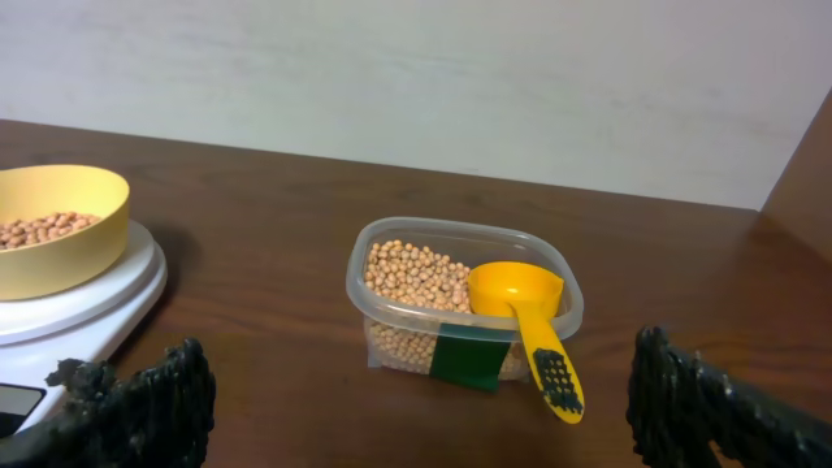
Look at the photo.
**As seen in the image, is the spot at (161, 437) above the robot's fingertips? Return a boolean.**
False

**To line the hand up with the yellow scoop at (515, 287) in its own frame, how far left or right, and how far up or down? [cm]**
Right by 7.4 cm, down by 9.4 cm

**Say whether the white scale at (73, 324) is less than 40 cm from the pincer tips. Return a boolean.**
True

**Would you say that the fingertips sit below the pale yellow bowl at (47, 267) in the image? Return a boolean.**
True

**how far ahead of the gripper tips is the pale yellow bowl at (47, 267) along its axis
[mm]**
144 mm

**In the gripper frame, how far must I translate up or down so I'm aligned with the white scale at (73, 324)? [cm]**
Down by 9.2 cm

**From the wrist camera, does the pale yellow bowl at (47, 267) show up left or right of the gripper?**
Left

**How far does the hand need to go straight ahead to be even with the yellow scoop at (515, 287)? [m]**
0.193 m

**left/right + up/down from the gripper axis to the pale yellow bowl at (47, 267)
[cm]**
Left by 21.8 cm, down by 5.1 cm

